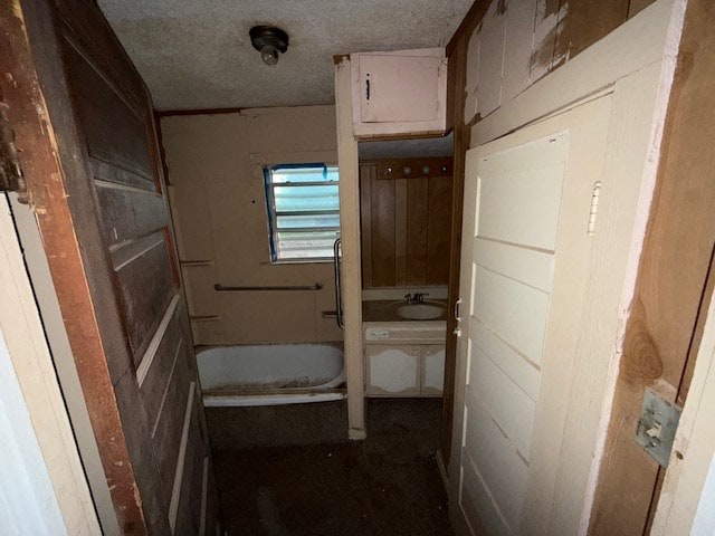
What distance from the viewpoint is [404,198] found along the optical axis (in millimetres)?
2547

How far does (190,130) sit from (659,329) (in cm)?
296

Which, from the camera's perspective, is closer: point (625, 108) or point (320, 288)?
point (625, 108)

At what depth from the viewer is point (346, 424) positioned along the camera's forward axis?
2152mm

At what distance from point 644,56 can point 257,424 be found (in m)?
2.63

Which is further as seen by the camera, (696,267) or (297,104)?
(297,104)

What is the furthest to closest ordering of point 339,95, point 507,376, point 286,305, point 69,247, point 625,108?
point 286,305 > point 339,95 > point 507,376 > point 625,108 > point 69,247

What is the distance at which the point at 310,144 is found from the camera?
240 cm

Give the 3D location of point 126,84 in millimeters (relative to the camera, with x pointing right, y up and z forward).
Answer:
(-719, 573, 882)

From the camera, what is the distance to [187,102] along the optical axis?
2.13m

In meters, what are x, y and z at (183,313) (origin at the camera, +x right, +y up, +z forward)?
(-0.76, -0.20, 1.24)

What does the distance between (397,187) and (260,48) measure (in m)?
1.49

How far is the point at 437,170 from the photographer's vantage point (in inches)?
97.2

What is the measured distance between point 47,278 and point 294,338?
2.48m

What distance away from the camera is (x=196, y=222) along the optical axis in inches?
99.2

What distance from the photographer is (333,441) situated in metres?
2.04

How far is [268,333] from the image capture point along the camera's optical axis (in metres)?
2.79

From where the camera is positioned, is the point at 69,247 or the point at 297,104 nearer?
the point at 69,247

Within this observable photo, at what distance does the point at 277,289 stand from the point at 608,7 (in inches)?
101

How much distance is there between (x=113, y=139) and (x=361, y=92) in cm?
120

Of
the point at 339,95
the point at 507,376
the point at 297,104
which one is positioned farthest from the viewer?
the point at 297,104

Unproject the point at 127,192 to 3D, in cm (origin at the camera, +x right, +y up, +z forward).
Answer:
(-60, 20, 74)

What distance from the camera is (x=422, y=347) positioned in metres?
2.16
